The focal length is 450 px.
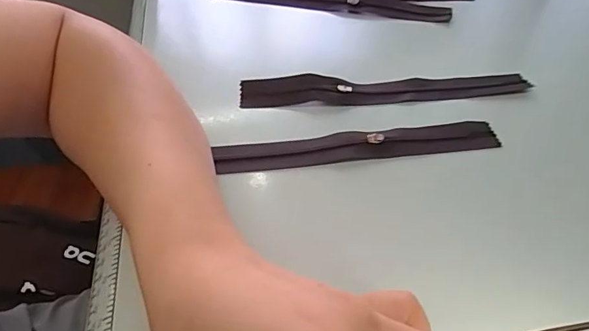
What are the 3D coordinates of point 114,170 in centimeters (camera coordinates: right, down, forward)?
(-8.7, 0.3, 22.0)

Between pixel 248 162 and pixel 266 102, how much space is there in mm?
62

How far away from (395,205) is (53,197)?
54.6 centimetres

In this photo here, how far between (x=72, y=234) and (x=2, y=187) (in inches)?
8.18

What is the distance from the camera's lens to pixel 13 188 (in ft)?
2.263

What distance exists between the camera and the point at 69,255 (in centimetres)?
55.1

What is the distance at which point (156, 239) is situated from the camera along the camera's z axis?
0.608 ft

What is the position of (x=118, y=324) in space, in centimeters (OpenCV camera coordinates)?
(-8.9, 8.1, 22.9)

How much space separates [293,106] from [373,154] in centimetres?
7.4

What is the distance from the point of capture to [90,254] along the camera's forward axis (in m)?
0.553

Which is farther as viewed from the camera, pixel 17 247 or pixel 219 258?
pixel 17 247

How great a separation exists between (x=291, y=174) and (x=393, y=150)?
0.229 ft

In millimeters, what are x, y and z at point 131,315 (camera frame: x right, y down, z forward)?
(-82, 76, 229)

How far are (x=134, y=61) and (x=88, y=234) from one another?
371 millimetres

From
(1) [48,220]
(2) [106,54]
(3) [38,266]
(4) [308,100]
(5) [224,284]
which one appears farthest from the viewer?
(1) [48,220]

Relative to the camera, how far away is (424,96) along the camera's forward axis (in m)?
0.339

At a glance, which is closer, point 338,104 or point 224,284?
point 224,284

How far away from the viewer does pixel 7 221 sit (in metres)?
0.601

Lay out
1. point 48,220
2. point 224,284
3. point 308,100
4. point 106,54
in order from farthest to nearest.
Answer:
point 48,220
point 308,100
point 106,54
point 224,284

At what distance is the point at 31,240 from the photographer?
566 millimetres

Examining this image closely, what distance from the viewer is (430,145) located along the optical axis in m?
0.300

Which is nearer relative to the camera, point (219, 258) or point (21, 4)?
point (219, 258)

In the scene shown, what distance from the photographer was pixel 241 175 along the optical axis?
0.965ft
